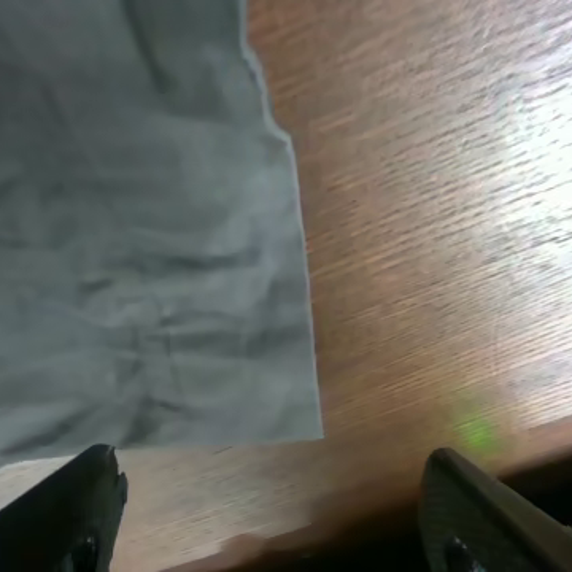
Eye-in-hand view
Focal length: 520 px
1. The green glint at (469, 428) sideways from the fingers: how far? (in cm) Answer in JSON. Count right as positive.
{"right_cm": 7.7}
2. How deep is the green glint at (469, 428) relative to the fingertips, in the gripper's pointing direction? (in cm) Answer in JSON.
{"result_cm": 8.7}
